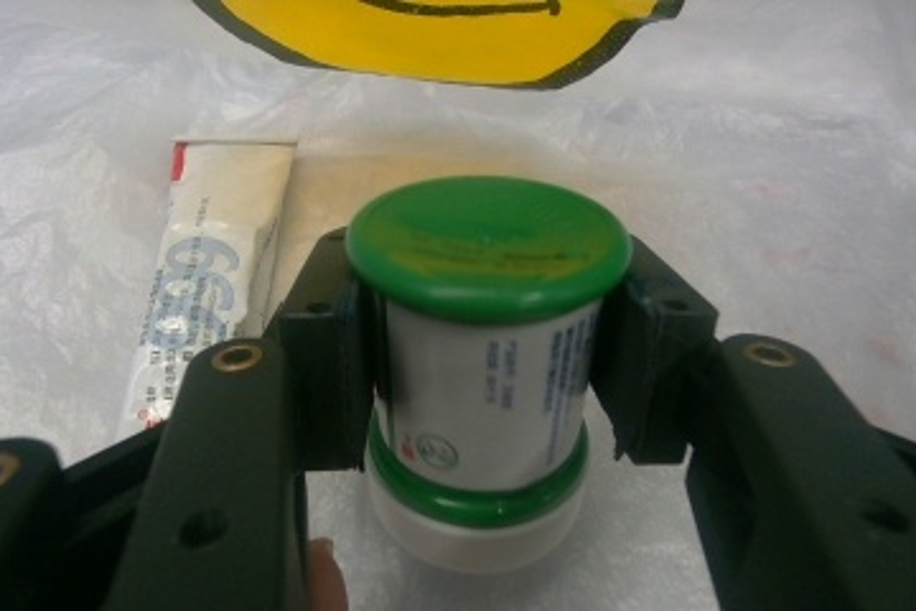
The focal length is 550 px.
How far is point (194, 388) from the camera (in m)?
0.069
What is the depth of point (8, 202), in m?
0.128
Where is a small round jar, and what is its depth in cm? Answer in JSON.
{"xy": [484, 383], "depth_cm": 8.1}
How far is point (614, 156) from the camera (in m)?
0.165
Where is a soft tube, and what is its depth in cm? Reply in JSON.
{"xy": [204, 271], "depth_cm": 12.0}
